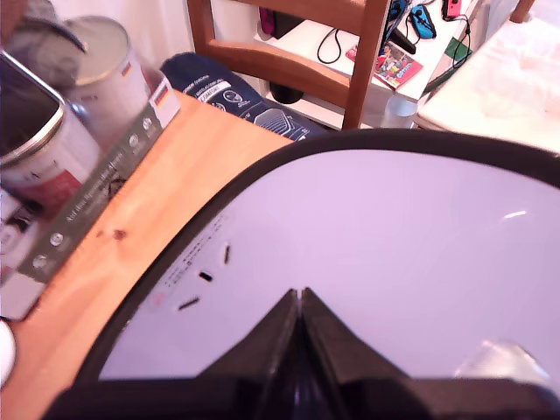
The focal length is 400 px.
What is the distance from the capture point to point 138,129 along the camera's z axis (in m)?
0.444

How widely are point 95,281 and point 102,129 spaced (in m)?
0.158

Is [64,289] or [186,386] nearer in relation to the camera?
[186,386]

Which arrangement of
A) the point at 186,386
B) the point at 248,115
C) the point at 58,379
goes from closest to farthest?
the point at 186,386
the point at 58,379
the point at 248,115

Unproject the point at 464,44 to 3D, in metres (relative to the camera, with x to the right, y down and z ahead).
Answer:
(0.554, -0.502, 1.219)

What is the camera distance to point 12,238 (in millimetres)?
351

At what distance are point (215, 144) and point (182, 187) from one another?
69mm

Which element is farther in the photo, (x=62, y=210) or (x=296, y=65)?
(x=296, y=65)

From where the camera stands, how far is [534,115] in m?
0.801

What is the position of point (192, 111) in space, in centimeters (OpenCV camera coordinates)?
(-11.5, -12.3, 50.6)

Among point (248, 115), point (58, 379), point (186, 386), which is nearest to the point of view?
point (186, 386)

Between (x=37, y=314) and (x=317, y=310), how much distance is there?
0.387 meters

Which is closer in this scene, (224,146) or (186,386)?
(186,386)

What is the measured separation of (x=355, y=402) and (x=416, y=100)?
983mm

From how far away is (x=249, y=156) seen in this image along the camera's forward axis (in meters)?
0.475

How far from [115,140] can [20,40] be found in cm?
13.1

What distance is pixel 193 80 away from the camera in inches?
24.64

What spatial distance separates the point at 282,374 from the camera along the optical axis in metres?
0.093

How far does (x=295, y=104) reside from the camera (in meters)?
1.199

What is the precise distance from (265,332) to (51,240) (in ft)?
1.196

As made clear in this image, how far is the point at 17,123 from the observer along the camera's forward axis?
357mm

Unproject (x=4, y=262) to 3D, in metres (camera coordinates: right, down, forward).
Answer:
(-0.245, 0.048, 0.350)

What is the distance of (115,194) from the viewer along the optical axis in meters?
0.450
